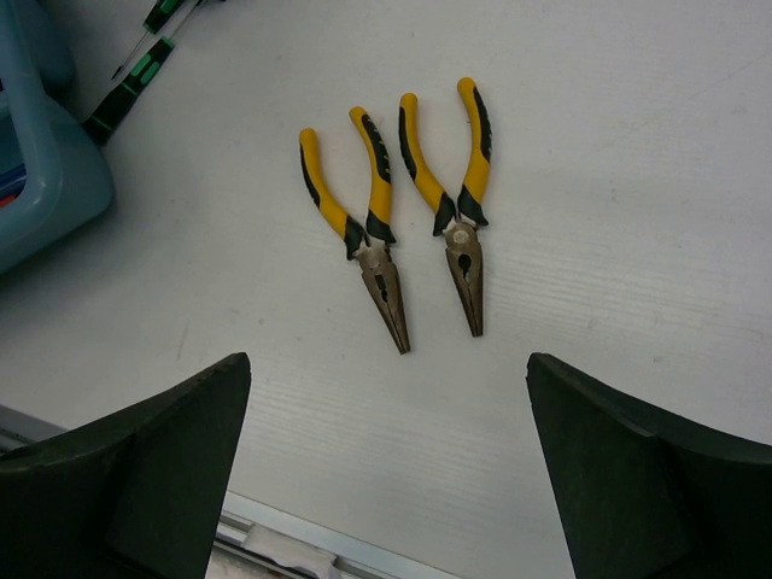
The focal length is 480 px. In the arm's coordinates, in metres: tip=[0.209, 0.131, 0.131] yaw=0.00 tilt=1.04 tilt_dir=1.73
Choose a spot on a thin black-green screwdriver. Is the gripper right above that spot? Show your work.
Thin black-green screwdriver: pixel (100, 126)
Going straight down, the gripper lands at: (452, 372)
Gap right in the image ≈ -0.267 m
Gap up in the image ≈ 0.194 m
Image right, in the arm's axes = (cos(yaw), sin(yaw)) = (cos(0.00), sin(0.00)) = (1.000, 0.000)
Image up, in the arm's axes = (-sin(yaw), cos(yaw)) = (0.000, 1.000)
Move = gap right * image right + gap up * image up = -0.267 * (1.000, 0.000) + 0.194 * (0.000, 1.000) = (-0.267, 0.194) m
Target = tip + move = (0.209, 0.131) + (-0.267, 0.194) = (-0.058, 0.325) m
Length of the move = sqrt((-0.267)^2 + 0.194^2) = 0.330 m
Lined up (within 0.02 m)? 0.330 >= 0.02, so no
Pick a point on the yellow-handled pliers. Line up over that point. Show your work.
Yellow-handled pliers: pixel (366, 241)
Going straight down, the gripper lands at: (452, 372)
Gap right in the image ≈ -0.050 m
Gap up in the image ≈ 0.082 m
Image right, in the arm's axes = (cos(yaw), sin(yaw)) = (cos(0.00), sin(0.00)) = (1.000, 0.000)
Image up, in the arm's axes = (-sin(yaw), cos(yaw)) = (0.000, 1.000)
Move = gap right * image right + gap up * image up = -0.050 * (1.000, 0.000) + 0.082 * (0.000, 1.000) = (-0.050, 0.082) m
Target = tip + move = (0.209, 0.131) + (-0.050, 0.082) = (0.159, 0.213) m
Length of the move = sqrt((-0.050)^2 + 0.082^2) = 0.096 m
Lined up before the move (within 0.02 m)? 0.096 >= 0.02, so no
